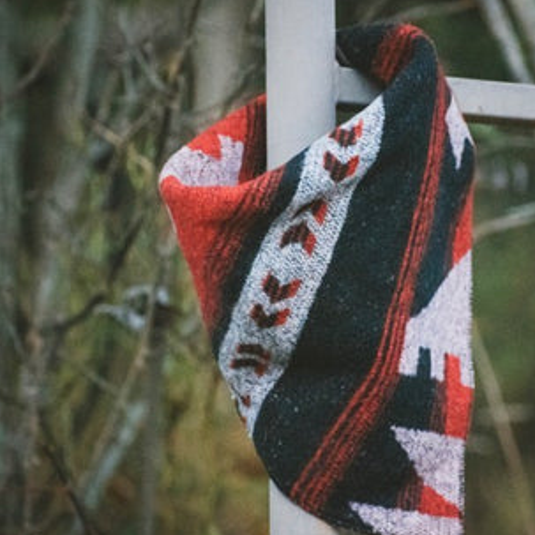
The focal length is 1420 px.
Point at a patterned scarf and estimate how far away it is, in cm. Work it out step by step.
Position in the image: (346, 293)
Opposite edges: (339, 32), (371, 534)
Size in pixels = sqrt((371 - 339)^2 + (534 - 32)^2) = 503 px
Real size: about 42.0 cm
Distance from the camera = focal length * real size / size in pixels = 1420 * 42.0 / 503 = 118.6 cm
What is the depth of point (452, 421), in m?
1.219
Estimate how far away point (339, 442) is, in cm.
117.2
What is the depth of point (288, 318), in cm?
117.7
